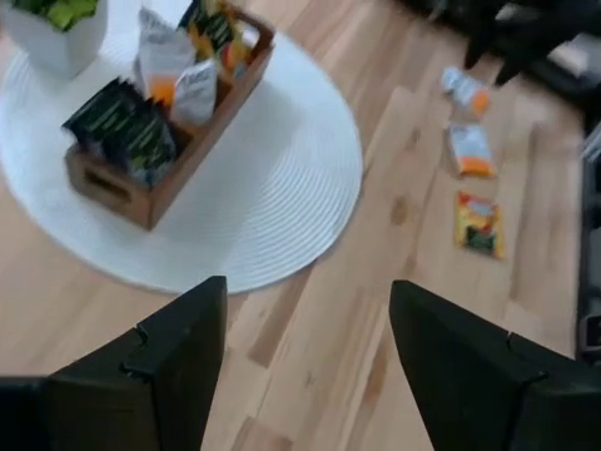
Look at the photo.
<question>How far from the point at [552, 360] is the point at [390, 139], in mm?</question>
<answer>481 mm</answer>
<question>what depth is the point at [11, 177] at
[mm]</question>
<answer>331 mm</answer>
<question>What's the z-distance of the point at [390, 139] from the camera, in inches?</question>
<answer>20.6 in</answer>
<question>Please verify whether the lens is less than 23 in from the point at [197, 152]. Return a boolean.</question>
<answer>True</answer>
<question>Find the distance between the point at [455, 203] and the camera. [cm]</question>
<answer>51.4 cm</answer>
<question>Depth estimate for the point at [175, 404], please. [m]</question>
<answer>0.066 m</answer>
